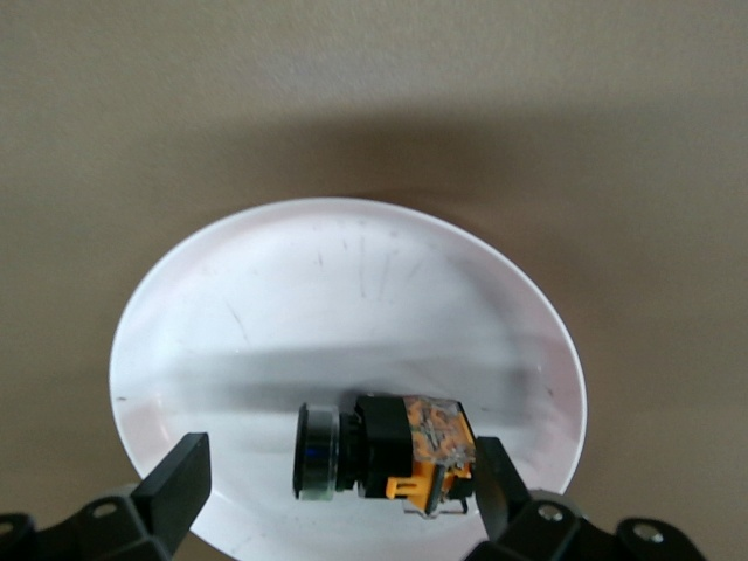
side offset from the jaws to the plate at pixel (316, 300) - 0.5 inches to the left
remaining end effector advance to the plate - 0.7 inches
